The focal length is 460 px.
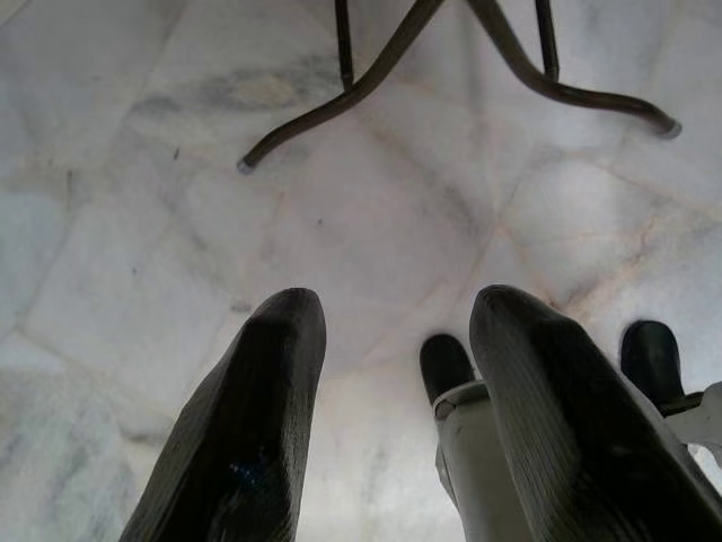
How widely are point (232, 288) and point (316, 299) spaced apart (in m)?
0.648

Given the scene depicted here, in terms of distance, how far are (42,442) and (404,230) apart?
0.662 meters

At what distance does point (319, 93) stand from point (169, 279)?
37.7 cm

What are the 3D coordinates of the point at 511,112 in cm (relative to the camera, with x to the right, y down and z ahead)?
(21.7, -23.7, 69.1)

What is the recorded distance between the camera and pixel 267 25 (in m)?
0.785

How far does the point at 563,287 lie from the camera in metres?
0.661

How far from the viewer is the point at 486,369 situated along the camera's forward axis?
0.095 metres

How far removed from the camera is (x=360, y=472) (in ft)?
2.198

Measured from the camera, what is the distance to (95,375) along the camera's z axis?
0.736 metres

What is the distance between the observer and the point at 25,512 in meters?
0.732

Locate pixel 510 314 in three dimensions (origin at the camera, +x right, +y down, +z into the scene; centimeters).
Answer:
(2.6, 0.8, 8.4)

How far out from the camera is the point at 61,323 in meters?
0.752

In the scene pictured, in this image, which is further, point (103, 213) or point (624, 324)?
point (103, 213)

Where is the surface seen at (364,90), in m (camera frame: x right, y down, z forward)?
(-0.001, -0.216, 0.556)

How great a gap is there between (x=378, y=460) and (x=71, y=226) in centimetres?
62.7

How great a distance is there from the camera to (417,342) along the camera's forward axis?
675 mm

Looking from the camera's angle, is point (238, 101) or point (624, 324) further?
point (238, 101)

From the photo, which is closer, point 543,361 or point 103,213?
point 543,361

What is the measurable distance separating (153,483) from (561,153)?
72.1cm

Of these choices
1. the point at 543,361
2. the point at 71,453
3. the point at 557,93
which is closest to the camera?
the point at 543,361

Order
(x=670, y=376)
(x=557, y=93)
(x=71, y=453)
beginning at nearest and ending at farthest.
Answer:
(x=557, y=93) → (x=670, y=376) → (x=71, y=453)

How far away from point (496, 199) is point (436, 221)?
94 mm

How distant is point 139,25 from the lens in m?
0.839
